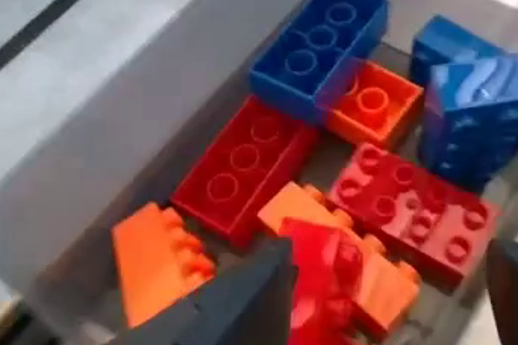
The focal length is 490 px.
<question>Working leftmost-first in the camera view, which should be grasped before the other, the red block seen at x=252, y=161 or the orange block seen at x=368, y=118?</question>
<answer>the red block</answer>
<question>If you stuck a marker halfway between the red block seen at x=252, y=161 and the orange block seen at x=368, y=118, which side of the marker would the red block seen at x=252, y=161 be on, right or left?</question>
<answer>left</answer>
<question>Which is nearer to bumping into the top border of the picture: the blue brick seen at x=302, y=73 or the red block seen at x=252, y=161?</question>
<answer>the blue brick</answer>
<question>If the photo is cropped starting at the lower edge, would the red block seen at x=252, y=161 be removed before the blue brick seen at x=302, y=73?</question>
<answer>yes</answer>
